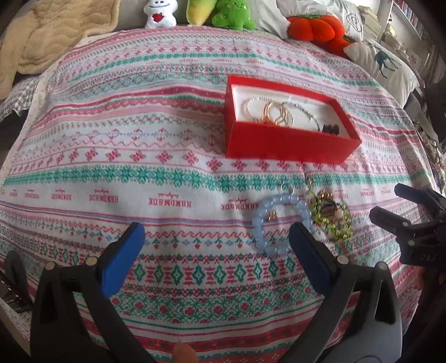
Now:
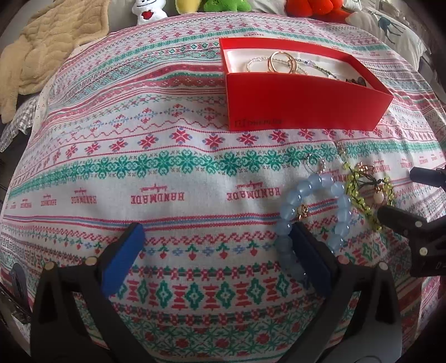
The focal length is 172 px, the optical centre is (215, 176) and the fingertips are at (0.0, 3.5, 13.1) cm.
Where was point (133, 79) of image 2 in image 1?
[144, 91]
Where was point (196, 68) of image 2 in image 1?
[202, 93]
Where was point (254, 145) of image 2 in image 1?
[244, 170]
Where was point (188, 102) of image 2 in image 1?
[196, 127]
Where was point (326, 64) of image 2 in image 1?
[312, 106]
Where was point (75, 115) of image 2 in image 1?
[87, 116]
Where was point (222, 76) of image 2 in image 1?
[223, 104]
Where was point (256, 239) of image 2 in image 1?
[241, 237]
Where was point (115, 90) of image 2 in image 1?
[129, 100]
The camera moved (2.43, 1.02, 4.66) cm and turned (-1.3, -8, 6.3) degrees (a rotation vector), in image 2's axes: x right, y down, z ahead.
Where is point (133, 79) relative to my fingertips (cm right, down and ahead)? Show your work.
In image 1: (144, 91)
Lens distortion: too large to triangulate
Depth by eye ≈ 19.4 cm
Right of the camera ≈ -11.7 cm
Down from the camera ≈ -13.6 cm
From the fingertips = (right, down, depth) - fingertips = (-11.7, -13.6, 19.4) - (0.0, 3.5, 13.1) = (-11.7, -17.1, 6.3) cm
Between the fingers? no
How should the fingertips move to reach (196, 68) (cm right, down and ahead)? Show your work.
In image 1: (202, 93)
Lens distortion: significant, but it mostly cancels in the depth
Without the rotation = (202, 93) rotated by (1.3, 8, -6.3) degrees = (217, 89)
Parallax in x = 217 - 196 = 21 px
Pixels from centre = 217 - 215 = 2 px
Depth = (focal length × move right - pixels from centre × move ahead) / parallax = (172 × 2.43 - 2 × 4.66) / 21 = (417.96 - 9.32) / 21 = 408.64 / 21 = 19.5 cm
Right of the camera ≈ -2.6 cm
Down from the camera ≈ -14.2 cm
From the fingertips = (right, down, depth) - fingertips = (-2.6, -14.2, 19.5) - (0.0, 3.5, 13.1) = (-2.6, -17.7, 6.4) cm
Between the fingers? no
